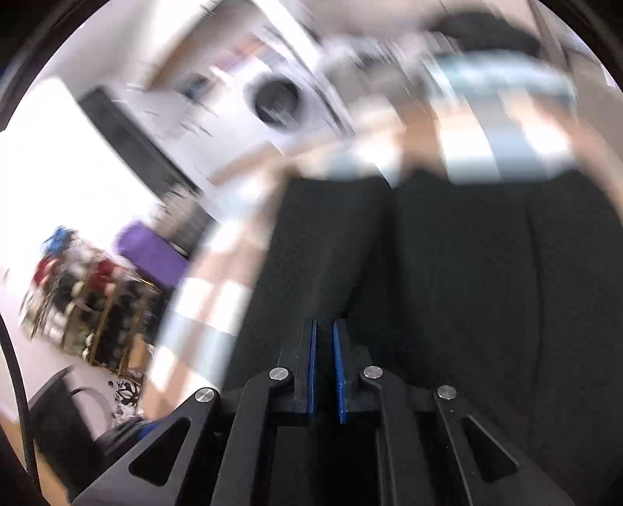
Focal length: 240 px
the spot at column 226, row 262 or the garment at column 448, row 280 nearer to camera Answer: the garment at column 448, row 280
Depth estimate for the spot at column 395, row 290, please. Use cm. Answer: 17 cm
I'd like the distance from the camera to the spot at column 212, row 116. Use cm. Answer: 198 cm
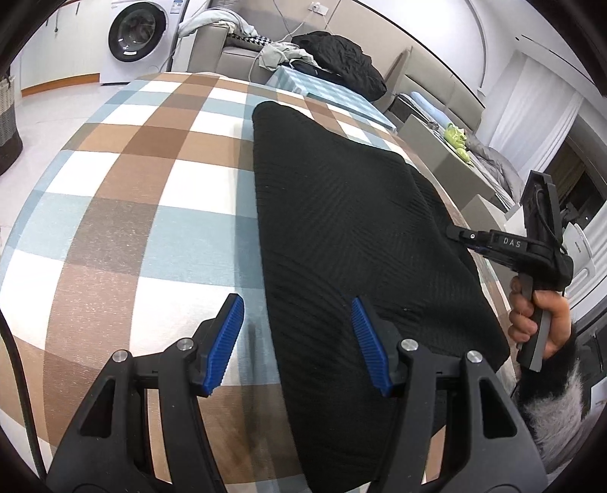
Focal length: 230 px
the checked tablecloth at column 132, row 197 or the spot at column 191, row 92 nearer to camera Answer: the checked tablecloth at column 132, row 197
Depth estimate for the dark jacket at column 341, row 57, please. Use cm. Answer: 143 cm
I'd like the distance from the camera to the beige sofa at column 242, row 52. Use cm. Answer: 123 cm
